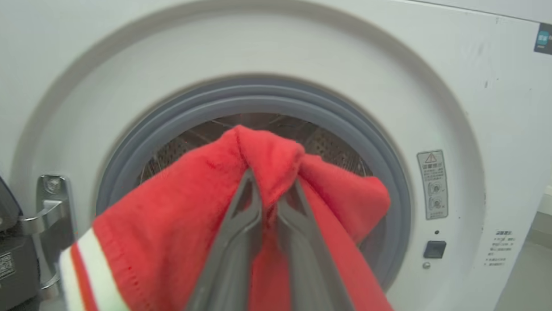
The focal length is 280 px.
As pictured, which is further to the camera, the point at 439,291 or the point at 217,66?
the point at 439,291

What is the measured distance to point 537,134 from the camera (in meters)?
0.267

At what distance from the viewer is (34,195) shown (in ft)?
0.880

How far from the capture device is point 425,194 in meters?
0.301

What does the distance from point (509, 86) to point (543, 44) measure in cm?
4.7

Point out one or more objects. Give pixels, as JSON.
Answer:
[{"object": "red garment", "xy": [170, 234]}]

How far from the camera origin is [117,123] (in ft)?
0.852

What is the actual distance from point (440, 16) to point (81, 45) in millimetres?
297

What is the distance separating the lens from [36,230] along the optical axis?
248 mm

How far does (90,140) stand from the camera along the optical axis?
263 mm

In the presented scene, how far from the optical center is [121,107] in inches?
10.05

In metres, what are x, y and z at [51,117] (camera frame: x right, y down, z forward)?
(-0.204, -0.035, 0.248)

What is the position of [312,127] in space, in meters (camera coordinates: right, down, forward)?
(0.037, -0.029, 0.286)

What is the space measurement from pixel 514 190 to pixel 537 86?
10.6cm

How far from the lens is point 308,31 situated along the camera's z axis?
0.790 feet

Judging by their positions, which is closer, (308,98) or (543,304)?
(308,98)

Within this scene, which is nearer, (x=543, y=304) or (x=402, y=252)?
(x=402, y=252)

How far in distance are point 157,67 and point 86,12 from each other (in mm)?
64
